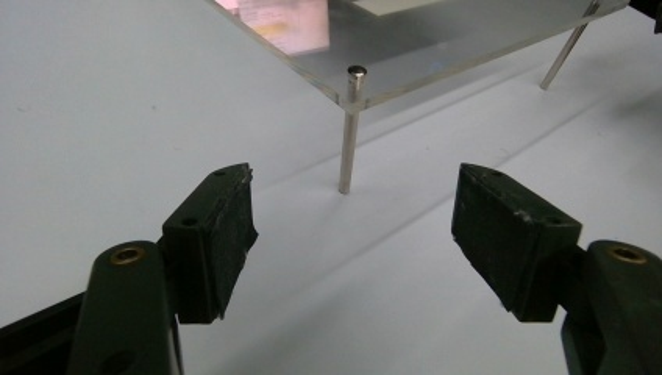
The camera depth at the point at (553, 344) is 6.1 inches.
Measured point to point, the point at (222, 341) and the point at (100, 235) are 2.8 inches apart.
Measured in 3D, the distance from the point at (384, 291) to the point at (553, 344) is 3.2 inches.
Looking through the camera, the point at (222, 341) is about 5.2 inches away.
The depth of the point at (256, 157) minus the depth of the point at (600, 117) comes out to -3.3 inches.
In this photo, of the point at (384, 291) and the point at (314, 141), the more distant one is the point at (314, 141).
